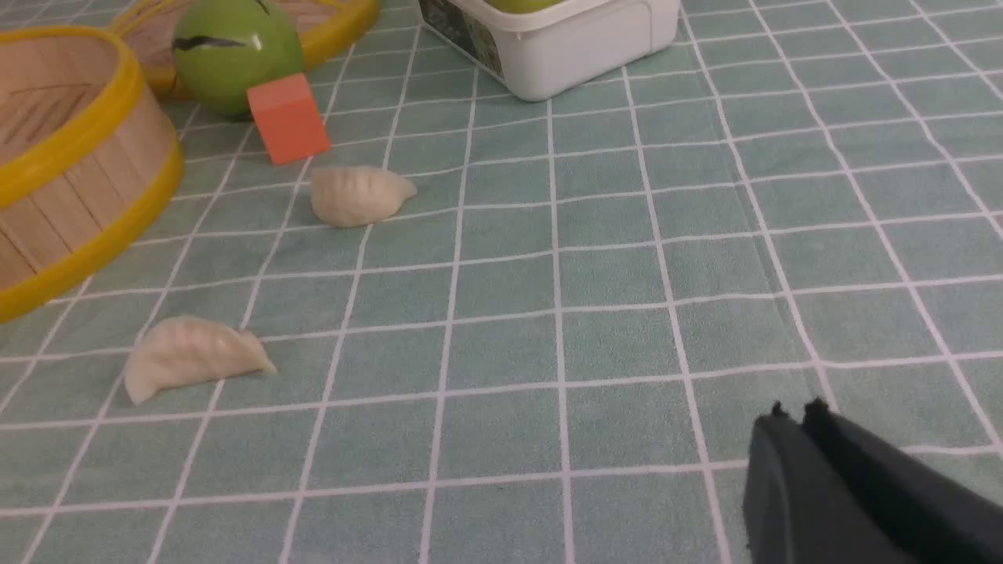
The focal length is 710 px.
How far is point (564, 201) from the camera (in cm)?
36.7
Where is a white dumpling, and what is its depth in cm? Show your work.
Position in the image: (193, 351)
Endpoints: (186, 315), (201, 381)
Span in the image = √((201 − 186)² + (381 − 315)²) = 68 px
True span ≈ 3.0 cm
Depth = focal length × true span ÷ span in the image = 710 × 3.0 ÷ 68 = 31.3 cm
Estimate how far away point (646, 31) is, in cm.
44.4
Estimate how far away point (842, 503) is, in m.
0.085
